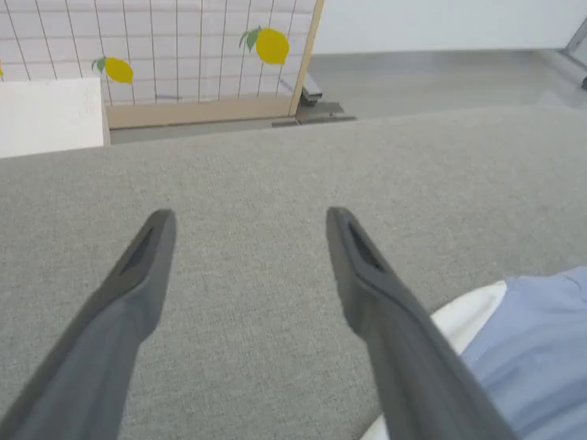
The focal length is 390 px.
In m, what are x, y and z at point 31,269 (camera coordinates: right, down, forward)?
(-0.173, 0.033, 0.234)

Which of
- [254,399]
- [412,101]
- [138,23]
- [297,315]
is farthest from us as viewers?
[412,101]

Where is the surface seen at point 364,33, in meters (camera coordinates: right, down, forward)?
(0.208, -0.552, 1.132)

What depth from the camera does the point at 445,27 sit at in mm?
1236

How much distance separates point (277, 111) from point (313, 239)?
750 millimetres

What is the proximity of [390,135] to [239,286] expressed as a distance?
0.873 ft

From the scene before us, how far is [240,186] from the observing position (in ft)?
1.07

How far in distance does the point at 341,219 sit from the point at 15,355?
0.693 ft

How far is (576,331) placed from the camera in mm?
292

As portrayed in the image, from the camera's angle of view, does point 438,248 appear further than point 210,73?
No

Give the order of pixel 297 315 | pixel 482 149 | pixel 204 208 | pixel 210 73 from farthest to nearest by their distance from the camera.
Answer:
pixel 210 73, pixel 482 149, pixel 204 208, pixel 297 315

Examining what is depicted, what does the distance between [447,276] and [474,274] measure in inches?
0.96

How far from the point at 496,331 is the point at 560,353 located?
4.6cm

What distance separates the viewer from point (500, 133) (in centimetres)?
49.1

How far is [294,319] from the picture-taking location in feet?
0.84

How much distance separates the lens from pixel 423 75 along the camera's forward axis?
130.0 centimetres

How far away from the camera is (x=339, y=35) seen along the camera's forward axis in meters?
1.10

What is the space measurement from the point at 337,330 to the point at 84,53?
71.8 cm

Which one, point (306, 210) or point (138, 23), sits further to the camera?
point (138, 23)

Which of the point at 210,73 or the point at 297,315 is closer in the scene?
the point at 297,315

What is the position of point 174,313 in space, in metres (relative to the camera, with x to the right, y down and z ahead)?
(-0.075, 0.059, 0.239)

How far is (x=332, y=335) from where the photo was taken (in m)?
0.26

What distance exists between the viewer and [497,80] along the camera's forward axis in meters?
1.39
